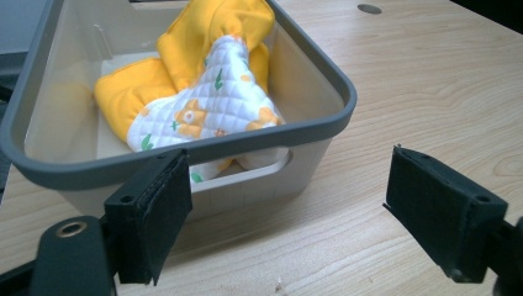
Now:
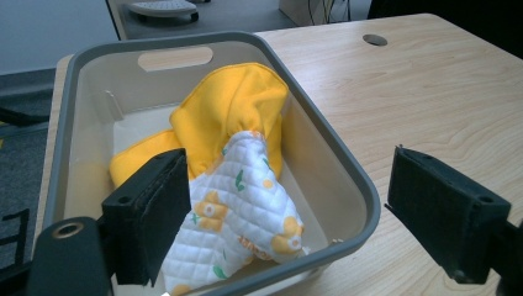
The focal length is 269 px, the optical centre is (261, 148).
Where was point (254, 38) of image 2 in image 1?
out of view
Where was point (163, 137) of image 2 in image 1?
[149, 64]
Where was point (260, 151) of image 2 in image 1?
[241, 54]
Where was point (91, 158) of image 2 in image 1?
[75, 71]
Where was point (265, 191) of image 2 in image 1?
[243, 84]
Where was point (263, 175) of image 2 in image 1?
[241, 71]
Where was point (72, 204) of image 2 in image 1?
[49, 91]
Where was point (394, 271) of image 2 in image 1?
[375, 194]
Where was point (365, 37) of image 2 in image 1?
[360, 6]
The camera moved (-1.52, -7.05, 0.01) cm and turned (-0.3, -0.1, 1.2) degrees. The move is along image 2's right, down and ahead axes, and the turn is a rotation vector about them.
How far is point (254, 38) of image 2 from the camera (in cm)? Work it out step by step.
Match in image 1: out of view, so can't triangulate
Depth ≈ 30.7 cm
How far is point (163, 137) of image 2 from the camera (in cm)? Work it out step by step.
Match in image 1: (149, 64)
Lens distortion: small
With the camera's turn undone = (149, 64) rotated by (0.3, 0.1, -1.2) degrees = (148, 65)
Shift in y = 65 - 137 = -72 px
Pixels from centre = 65 - 148 = -83 px
Depth = (focal length · move down - pixels from centre · move ahead) / shift = (269 · (-7.05) - (-83) · 0.01) / (-72) = (-1896.45 - (-0.83)) / (-72) = -1895.62 / (-72) = 26.3 cm
